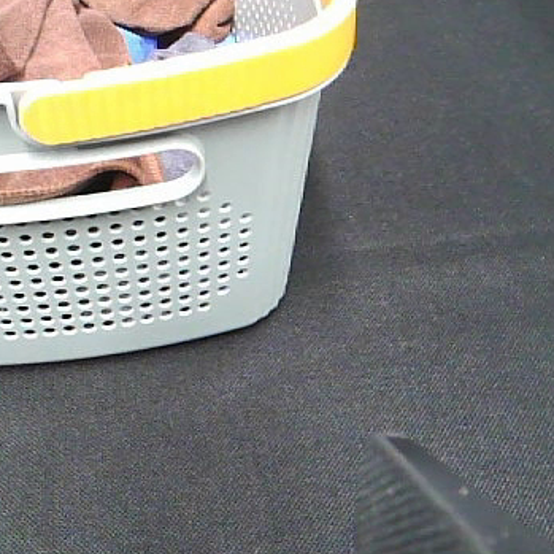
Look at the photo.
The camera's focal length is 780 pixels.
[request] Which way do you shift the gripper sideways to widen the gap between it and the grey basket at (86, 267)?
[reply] right
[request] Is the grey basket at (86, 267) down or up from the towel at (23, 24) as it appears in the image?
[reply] down
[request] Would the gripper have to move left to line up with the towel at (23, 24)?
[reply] Yes
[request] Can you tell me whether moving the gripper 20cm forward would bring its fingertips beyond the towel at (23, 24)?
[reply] No
